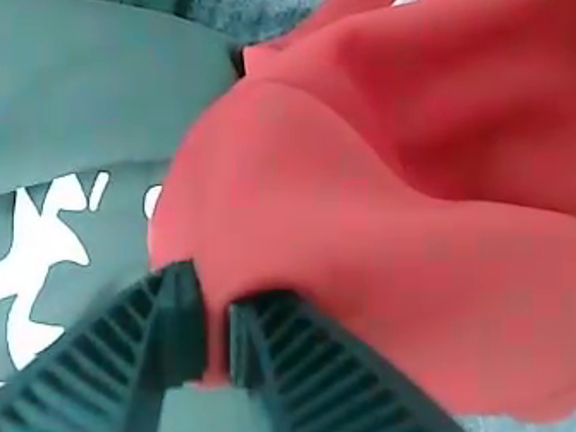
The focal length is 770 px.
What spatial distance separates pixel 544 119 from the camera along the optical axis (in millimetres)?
183

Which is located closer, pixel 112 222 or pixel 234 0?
pixel 112 222

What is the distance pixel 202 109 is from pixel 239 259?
6.6cm

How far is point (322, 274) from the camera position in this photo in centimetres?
12.8

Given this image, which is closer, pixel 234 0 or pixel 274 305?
pixel 274 305

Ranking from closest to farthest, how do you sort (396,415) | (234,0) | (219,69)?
1. (396,415)
2. (219,69)
3. (234,0)

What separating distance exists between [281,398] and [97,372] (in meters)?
0.024

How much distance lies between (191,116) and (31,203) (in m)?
0.049

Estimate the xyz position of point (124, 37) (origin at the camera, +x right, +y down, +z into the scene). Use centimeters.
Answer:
(-4.1, -4.5, 19.1)

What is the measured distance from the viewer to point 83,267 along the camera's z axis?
192 millimetres

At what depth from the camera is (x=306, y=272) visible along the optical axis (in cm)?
12.7

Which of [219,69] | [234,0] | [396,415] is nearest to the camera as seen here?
[396,415]

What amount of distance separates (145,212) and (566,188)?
101 millimetres

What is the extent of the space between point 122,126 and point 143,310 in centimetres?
7.7

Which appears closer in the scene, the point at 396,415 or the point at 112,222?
the point at 396,415

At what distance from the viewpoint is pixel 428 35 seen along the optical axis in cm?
16.1

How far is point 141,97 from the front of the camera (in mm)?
186

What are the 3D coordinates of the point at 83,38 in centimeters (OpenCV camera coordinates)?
(-5.2, -4.5, 19.1)

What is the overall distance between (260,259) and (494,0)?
0.263 feet

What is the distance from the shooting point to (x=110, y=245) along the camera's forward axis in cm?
19.0

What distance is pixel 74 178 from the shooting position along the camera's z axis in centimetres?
19.0

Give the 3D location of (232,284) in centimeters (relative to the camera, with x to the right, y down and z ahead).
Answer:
(-0.9, 1.1, 12.6)

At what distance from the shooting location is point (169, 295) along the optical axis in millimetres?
121
